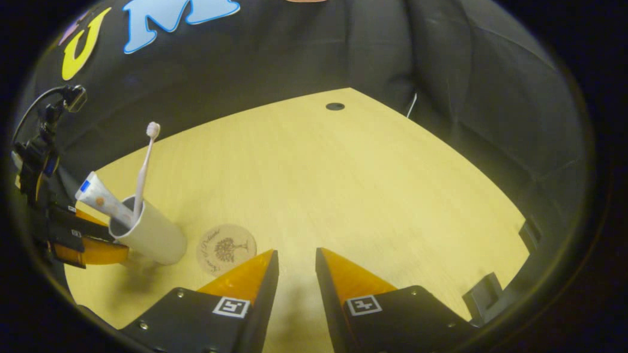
**Question:** Find the distance between the cup at [150, 234] and the camera. Answer in centimeters. No need to be exact.
**Answer:** 15

**Question:** Pixel [305, 135] vs pixel [298, 221], which is nearer the lens?
**Answer:** pixel [298, 221]

**Question:** When you look at this picture and think about how far things are from the camera, which would you say is nearer, the coaster at [226, 249] or pixel [457, 152]?
**Answer:** coaster at [226, 249]

**Question:** How far apart, point to point, are the cup at [150, 234] and pixel [457, 152]? Answer in centimeters. No need to be exact.
**Answer:** 51

**Question:** What distance separates pixel [370, 223] from the camera? Answer in centimeters. No need to be exact.
**Answer:** 24

**Question:** From the camera's viewpoint, is pixel [382, 229] closer in than pixel [196, 77]?
**Answer:** yes

